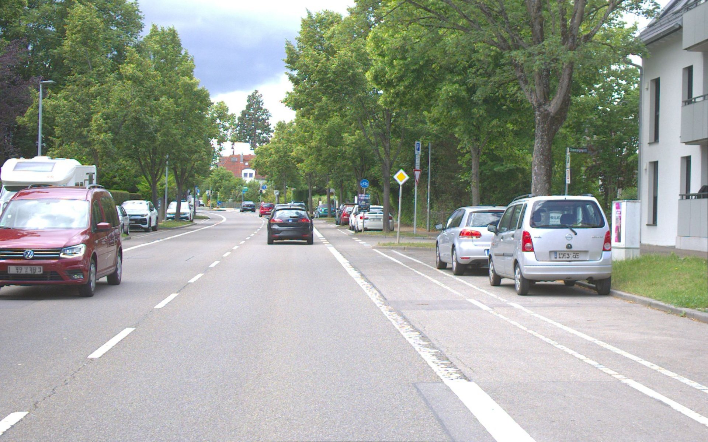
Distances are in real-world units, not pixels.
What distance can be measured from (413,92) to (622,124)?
16.0 metres

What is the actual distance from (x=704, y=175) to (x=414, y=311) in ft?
75.7

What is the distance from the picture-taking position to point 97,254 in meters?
20.5

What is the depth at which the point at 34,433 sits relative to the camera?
8469 mm

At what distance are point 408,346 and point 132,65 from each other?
1985 inches

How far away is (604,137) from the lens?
59.9 metres

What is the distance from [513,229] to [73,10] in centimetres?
4132

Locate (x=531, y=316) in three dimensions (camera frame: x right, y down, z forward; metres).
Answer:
(2.48, 1.38, 17.40)

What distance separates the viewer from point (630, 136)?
56615 mm

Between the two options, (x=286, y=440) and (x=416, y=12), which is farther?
(x=416, y=12)

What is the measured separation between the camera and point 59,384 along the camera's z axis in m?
10.7

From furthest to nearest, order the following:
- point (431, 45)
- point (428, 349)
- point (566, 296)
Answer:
1. point (431, 45)
2. point (566, 296)
3. point (428, 349)

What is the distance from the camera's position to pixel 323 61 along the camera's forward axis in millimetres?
54619

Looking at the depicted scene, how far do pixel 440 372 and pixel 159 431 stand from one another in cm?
365

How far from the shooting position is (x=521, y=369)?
11833 millimetres

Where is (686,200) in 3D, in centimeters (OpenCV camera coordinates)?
(1080, -51, 4078)

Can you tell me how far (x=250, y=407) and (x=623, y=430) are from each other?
2789 millimetres

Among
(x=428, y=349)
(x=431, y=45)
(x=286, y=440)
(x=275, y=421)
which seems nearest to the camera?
(x=286, y=440)

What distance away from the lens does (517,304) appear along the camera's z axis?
1951 centimetres

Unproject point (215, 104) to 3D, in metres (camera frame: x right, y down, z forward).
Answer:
(-7.96, -6.54, 74.13)

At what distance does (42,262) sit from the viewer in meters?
19.9

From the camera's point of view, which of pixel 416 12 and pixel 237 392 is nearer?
pixel 237 392

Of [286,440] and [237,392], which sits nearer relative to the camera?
[286,440]
